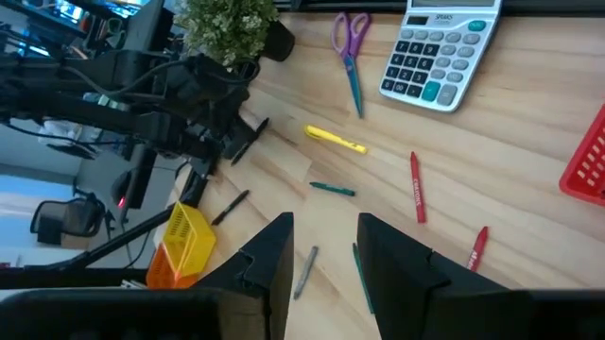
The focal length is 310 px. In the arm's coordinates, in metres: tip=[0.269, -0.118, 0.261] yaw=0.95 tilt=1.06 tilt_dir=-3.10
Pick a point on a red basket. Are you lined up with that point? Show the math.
Red basket: pixel (582, 178)
Where the gripper would land if lowered straight down: (527, 270)
Gap right in the picture ≈ 0.059 m
Gap up in the picture ≈ 0.062 m
Picture right, in the arm's axes = (cos(yaw), sin(yaw)) = (cos(0.95), sin(0.95)) = (0.582, 0.813)
Picture up, in the arm's axes = (-sin(yaw), cos(yaw)) = (-0.813, 0.582)
Move = gap right × picture right + gap up × picture up = 0.059 × (0.582, 0.813) + 0.062 × (-0.813, 0.582) = (-0.016, 0.084) m
Target = tip + move = (0.269, -0.118) + (-0.016, 0.084) = (0.253, -0.034) m
Distance to move = √((-0.016)² + 0.084²) = 0.086 m
Lined up (within 0.02 m)? 0.086 ≥ 0.02, so no
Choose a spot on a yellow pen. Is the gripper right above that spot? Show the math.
Yellow pen: pixel (318, 133)
Where the gripper would land if lowered straight down: (527, 270)
Gap right in the picture ≈ -0.231 m
Gap up in the picture ≈ 0.228 m
Picture right, in the arm's axes = (cos(yaw), sin(yaw)) = (cos(0.95), sin(0.95)) = (0.582, 0.813)
Picture up, in the arm's axes = (-sin(yaw), cos(yaw)) = (-0.813, 0.582)
Move = gap right × picture right + gap up × picture up = -0.231 × (0.582, 0.813) + 0.228 × (-0.813, 0.582) = (-0.320, -0.055) m
Target = tip + move = (0.269, -0.118) + (-0.320, -0.055) = (-0.051, -0.173) m
Distance to move = √((-0.320)² + (-0.055)²) = 0.325 m
Lined up (within 0.02 m)? 0.325 ≥ 0.02, so no
